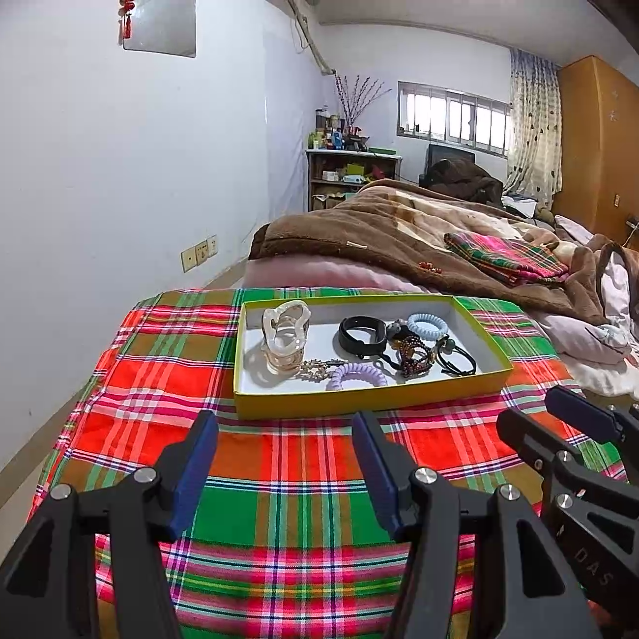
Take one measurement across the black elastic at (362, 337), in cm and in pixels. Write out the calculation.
Physical span ≈ 5.2 cm
Opposite edges: (338, 337), (386, 337)
Span in pixels = 386 - 338 = 48 px
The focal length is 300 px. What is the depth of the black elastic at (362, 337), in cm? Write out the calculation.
Distance from the camera = focal length × physical span / span in pixels = 300 × 5.2 / 48 = 32.5 cm
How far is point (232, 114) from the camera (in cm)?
116.6
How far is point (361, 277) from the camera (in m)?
0.541
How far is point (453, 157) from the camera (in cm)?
187.3
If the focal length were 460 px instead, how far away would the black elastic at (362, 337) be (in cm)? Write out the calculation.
Distance from the camera = focal length × physical span / span in pixels = 460 × 5.2 / 48 = 49.8 cm
